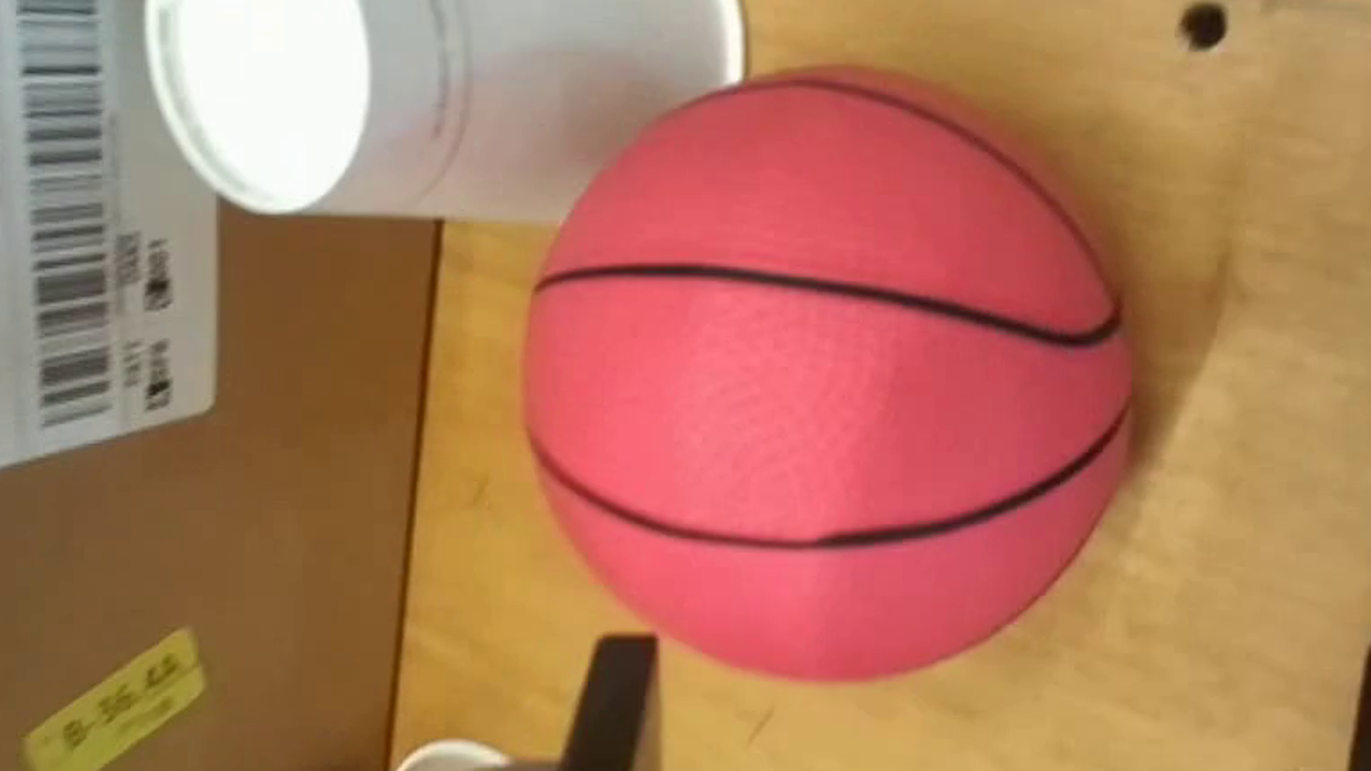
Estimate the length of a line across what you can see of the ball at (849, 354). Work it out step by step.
Real size ≈ 10.7 cm
Opposite edges: (615, 589), (1037, 167)
Size in the image = √((1037 - 615)² + (589 - 167)²) = 597 px
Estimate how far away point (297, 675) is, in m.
0.393
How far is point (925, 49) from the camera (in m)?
0.291
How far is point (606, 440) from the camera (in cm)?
22.6
